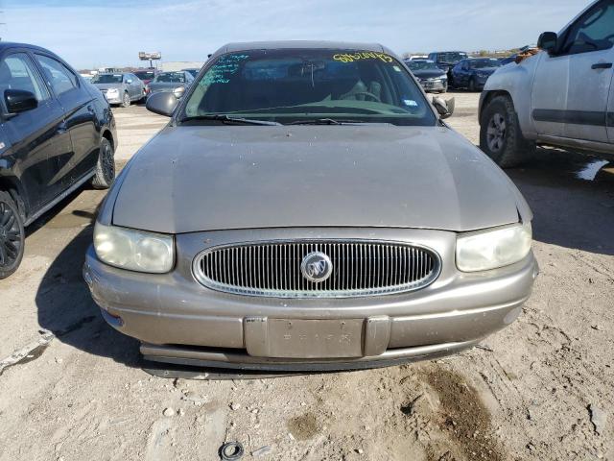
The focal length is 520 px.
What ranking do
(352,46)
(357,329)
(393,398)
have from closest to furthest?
(357,329) < (393,398) < (352,46)

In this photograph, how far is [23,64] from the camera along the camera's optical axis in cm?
417

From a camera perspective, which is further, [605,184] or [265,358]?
[605,184]

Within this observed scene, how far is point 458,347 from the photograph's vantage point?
212 cm

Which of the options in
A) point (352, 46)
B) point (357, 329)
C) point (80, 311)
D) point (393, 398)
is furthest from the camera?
point (352, 46)

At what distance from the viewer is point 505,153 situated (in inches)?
247

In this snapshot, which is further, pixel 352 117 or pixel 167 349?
pixel 352 117

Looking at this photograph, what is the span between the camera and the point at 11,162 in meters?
3.47

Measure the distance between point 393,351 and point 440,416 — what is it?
371 mm

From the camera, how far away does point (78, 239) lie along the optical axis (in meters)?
4.25

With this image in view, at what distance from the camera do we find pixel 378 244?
6.32 feet

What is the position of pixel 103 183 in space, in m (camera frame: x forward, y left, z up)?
(5.59, 2.19, 0.50)

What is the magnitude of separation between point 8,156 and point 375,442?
2.96m

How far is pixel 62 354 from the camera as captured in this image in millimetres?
2607

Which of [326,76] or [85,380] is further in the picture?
[326,76]

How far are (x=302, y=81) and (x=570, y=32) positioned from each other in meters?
3.44

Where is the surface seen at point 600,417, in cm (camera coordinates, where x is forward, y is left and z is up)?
(212, -119, -76)

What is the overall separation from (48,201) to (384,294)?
3194 millimetres

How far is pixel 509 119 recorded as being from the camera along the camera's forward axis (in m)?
6.10

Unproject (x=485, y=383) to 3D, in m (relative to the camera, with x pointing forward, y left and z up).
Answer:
(2.33, -0.80, -0.69)

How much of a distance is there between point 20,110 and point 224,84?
4.89 feet

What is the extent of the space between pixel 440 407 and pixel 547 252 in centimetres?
213

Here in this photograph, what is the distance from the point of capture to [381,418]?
213 cm
